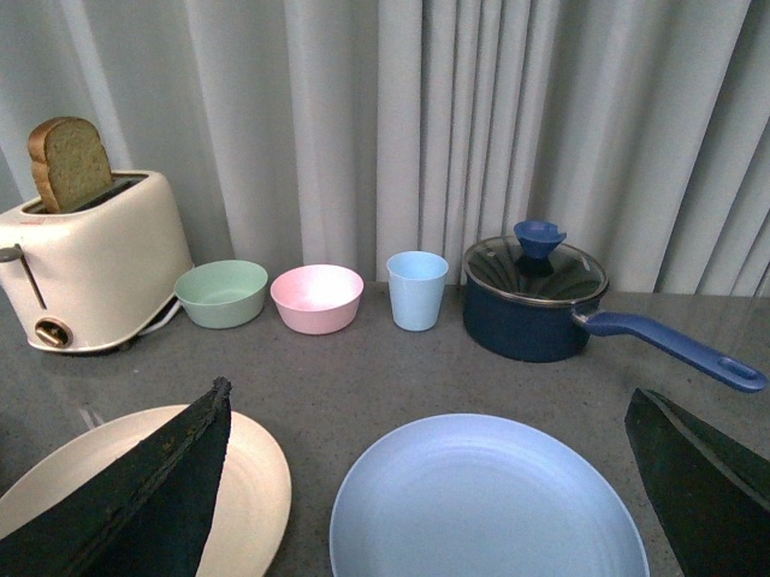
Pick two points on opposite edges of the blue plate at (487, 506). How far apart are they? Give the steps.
True span ≈ 22.1 cm
Edge pixels: (337, 495), (617, 495)
Span in the image = 617 − 337 = 280 px
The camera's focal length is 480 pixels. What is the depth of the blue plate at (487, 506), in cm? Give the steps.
Distance from the camera = focal length × true span / span in the image = 480 × 22.1 / 280 = 37.9 cm
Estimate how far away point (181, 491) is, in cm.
7.9
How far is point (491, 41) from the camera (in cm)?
54.0
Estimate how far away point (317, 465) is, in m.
0.432
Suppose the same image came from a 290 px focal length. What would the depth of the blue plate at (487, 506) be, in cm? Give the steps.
Distance from the camera = focal length × true span / span in the image = 290 × 22.1 / 280 = 22.9 cm
